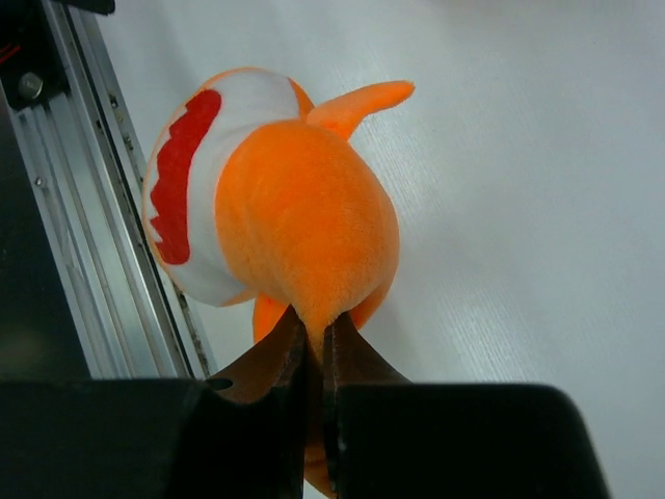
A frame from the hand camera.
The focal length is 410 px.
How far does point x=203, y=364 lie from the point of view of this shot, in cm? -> 39.3
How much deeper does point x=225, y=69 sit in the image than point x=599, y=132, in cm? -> 6.6
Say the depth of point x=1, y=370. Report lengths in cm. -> 42.8
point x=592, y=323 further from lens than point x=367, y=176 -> yes
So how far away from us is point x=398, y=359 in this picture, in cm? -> 35.6
